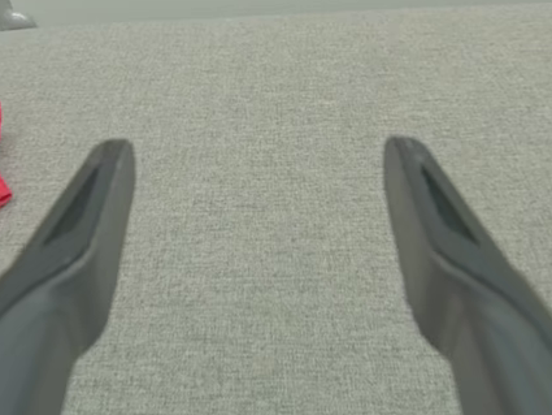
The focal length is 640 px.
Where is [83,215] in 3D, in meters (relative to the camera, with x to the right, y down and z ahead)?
(-0.026, 0.001, 0.085)

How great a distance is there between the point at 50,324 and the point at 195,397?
0.17m

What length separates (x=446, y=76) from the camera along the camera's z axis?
36.7cm

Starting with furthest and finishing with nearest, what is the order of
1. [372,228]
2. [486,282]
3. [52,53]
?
[52,53] → [372,228] → [486,282]

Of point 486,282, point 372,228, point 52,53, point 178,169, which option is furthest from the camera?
point 52,53

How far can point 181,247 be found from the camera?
0.28m

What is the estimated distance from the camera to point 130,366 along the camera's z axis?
24.8cm

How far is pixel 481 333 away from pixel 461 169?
24.6 centimetres

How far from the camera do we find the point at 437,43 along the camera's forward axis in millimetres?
400

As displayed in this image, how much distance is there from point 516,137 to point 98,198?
28.0cm

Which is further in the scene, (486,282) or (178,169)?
(178,169)

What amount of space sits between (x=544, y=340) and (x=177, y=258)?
22.0 cm

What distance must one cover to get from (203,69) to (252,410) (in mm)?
219

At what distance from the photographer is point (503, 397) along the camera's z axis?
2.72 inches

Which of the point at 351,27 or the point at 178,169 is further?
the point at 351,27

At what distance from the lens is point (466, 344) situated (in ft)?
0.26

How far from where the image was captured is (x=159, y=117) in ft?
1.15

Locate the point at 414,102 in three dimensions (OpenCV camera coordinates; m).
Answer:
(0.076, -0.058, 0.348)

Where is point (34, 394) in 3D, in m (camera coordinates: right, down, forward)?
(-0.026, 0.020, 0.070)

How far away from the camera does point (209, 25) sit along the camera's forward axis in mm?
447

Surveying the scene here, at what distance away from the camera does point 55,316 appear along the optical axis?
75 millimetres

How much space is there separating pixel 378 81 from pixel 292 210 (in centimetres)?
11.4
